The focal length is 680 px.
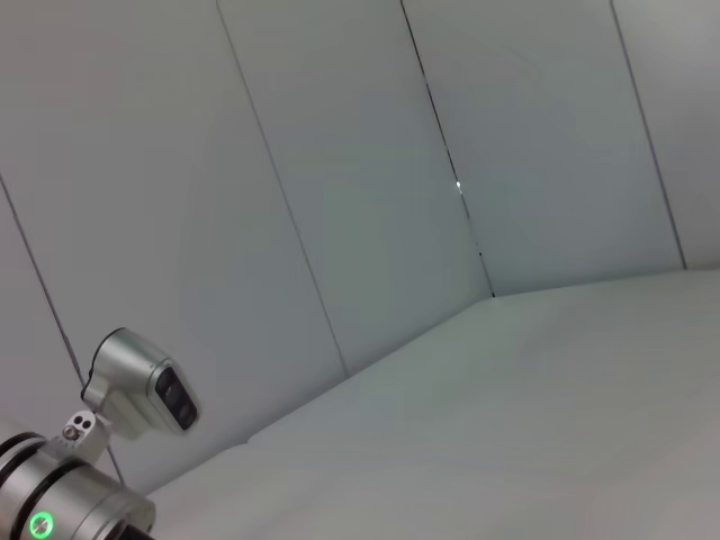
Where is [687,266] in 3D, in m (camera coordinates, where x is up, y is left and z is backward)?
(0.009, -0.478, -1.025)

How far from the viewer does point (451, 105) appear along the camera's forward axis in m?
1.250

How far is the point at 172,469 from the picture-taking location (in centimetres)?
93.3

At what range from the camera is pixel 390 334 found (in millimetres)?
1187

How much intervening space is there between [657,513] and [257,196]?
743mm

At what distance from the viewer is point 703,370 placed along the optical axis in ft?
2.193

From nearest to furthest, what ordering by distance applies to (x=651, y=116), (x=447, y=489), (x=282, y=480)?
(x=447, y=489), (x=282, y=480), (x=651, y=116)

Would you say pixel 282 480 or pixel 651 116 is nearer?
pixel 282 480

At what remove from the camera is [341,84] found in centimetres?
116.2

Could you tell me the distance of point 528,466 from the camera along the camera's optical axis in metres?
0.597

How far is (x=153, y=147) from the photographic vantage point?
3.134 ft

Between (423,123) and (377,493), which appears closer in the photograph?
(377,493)

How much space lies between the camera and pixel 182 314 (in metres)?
0.961

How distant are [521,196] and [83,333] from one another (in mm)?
744

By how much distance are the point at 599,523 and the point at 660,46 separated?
2.345 feet

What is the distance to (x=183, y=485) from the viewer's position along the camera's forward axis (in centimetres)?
87.6

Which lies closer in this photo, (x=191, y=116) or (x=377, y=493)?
(x=377, y=493)

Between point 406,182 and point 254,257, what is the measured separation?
0.342m

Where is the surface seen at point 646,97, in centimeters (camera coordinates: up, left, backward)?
(25.0, -40.0, -98.4)

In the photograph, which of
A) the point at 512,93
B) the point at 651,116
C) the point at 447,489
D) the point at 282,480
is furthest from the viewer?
the point at 512,93

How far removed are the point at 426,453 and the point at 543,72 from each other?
67.5 centimetres

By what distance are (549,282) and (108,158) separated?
758 millimetres

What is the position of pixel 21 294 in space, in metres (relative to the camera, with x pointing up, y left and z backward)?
(-0.027, 0.420, -0.839)
